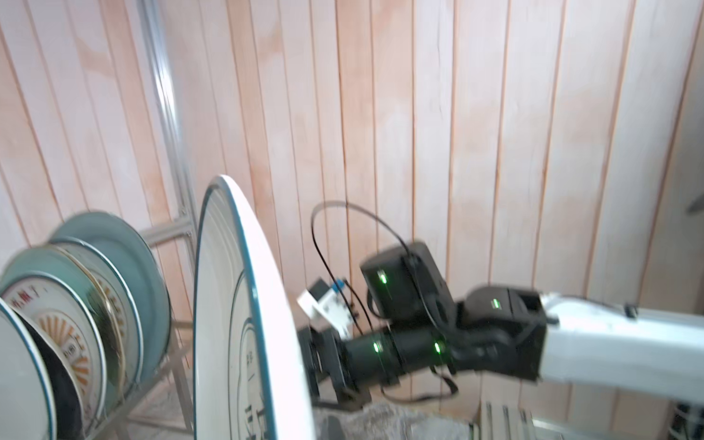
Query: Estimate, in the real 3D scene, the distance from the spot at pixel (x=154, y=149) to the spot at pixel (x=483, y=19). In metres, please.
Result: 0.734 m.
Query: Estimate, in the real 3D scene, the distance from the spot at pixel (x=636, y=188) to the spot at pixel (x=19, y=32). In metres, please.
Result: 1.048 m.
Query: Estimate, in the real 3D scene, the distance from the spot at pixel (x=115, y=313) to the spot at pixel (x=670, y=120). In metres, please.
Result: 0.753 m.
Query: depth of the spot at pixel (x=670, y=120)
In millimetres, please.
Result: 528 mm.
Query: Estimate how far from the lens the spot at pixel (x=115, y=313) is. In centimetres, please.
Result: 28.8 cm.
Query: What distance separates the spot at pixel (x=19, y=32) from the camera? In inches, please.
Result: 20.5 in.
